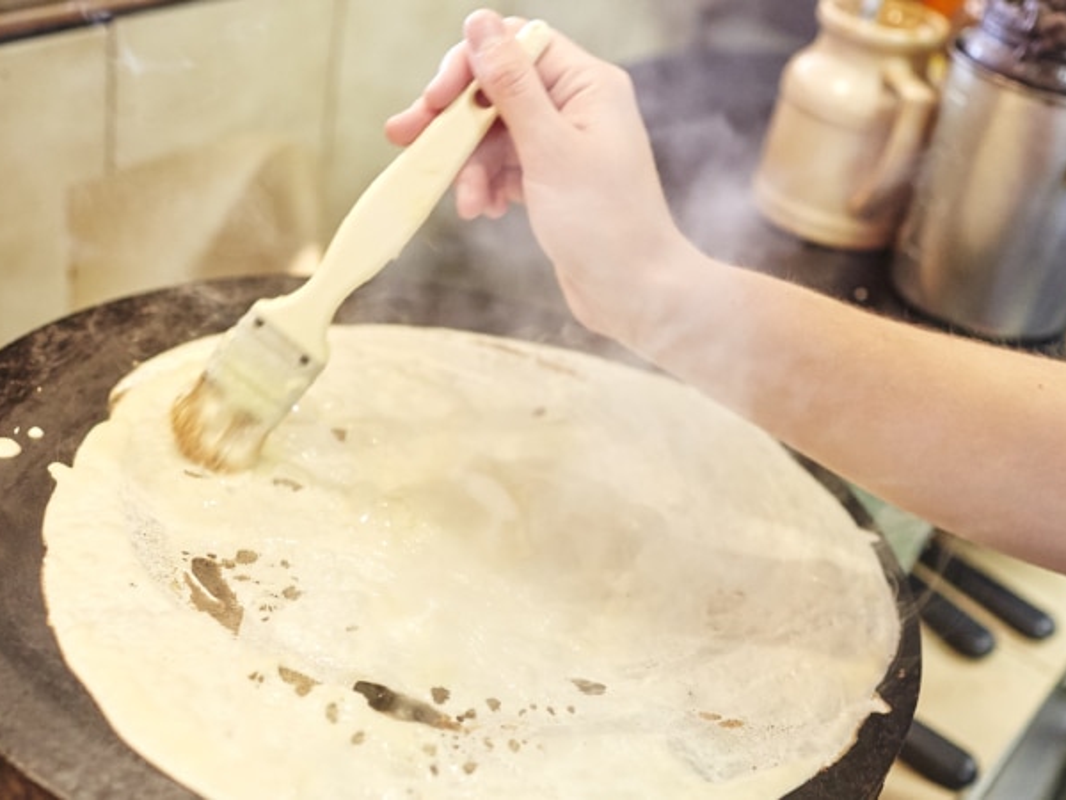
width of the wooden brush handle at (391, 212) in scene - 22 mm
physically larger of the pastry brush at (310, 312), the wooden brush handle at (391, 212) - The pastry brush
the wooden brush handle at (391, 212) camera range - 683 mm
